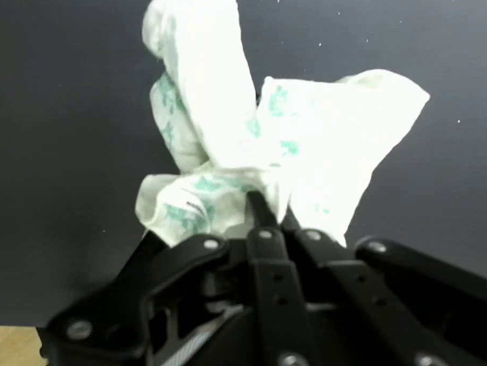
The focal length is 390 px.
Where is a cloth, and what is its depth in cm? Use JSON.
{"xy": [298, 148], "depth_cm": 16.5}
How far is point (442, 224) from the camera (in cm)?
45.1
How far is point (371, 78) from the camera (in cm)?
16.5
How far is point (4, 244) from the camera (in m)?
0.407
